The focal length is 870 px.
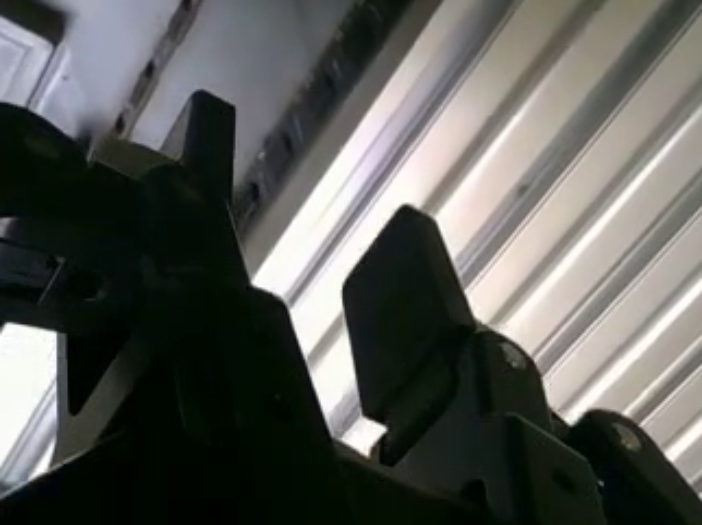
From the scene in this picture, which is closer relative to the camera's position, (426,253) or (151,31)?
(426,253)

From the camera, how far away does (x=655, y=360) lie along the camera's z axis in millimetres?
272

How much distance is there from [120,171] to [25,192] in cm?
2.3

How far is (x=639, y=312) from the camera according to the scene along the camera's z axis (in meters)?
0.261

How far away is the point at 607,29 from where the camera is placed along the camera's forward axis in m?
0.214

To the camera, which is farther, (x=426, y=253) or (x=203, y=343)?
(x=426, y=253)

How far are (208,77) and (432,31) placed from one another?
5.6cm

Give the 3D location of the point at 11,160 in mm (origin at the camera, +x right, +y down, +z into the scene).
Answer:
(-40, -12, 98)

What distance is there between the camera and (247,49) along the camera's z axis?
7.78 inches

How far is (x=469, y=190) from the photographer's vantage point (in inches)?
9.21

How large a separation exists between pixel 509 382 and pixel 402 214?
0.044 meters

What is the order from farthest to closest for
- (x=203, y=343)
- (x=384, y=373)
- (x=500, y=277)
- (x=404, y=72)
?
(x=500, y=277), (x=404, y=72), (x=384, y=373), (x=203, y=343)

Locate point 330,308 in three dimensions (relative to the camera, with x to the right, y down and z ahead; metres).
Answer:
(-0.006, 0.013, 0.250)

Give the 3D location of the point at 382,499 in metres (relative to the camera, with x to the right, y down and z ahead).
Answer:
(0.003, 0.023, 0.086)

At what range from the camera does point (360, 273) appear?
15.5cm

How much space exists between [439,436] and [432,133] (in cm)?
12.2

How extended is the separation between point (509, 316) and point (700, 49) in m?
0.089

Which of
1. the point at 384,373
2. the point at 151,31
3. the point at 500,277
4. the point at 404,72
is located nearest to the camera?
the point at 384,373

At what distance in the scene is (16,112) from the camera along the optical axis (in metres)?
0.106

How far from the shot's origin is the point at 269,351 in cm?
9.0

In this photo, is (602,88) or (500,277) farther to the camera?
(500,277)

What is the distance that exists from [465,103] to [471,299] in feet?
0.198

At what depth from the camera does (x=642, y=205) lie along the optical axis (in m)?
0.242
